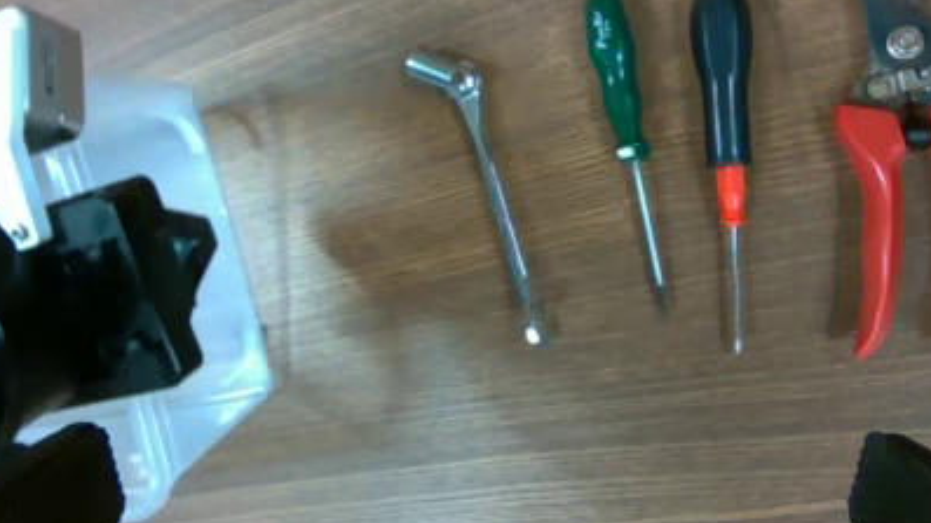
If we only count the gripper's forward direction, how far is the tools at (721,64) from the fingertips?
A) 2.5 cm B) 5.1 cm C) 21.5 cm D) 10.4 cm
C
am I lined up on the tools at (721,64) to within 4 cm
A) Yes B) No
B
